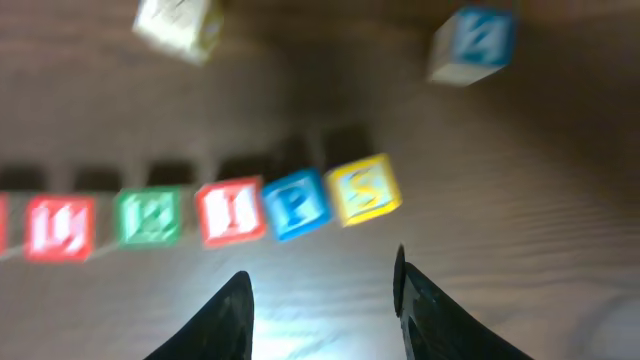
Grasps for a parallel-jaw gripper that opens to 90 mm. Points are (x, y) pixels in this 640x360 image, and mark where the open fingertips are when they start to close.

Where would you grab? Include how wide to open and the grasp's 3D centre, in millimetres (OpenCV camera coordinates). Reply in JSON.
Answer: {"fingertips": [[293, 153], [308, 247]], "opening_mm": 56, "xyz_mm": [-9, 13, 189]}

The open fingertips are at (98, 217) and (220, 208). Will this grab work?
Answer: No

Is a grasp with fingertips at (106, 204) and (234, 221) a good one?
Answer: No

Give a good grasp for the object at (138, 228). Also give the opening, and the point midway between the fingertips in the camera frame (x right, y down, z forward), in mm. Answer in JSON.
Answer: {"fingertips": [[147, 149], [175, 275]], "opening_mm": 74, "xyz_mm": [-89, 20, 185]}

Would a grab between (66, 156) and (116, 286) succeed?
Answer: Yes

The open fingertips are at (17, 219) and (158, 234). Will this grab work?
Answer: No

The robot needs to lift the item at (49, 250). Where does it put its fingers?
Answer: [[85, 161], [86, 281]]

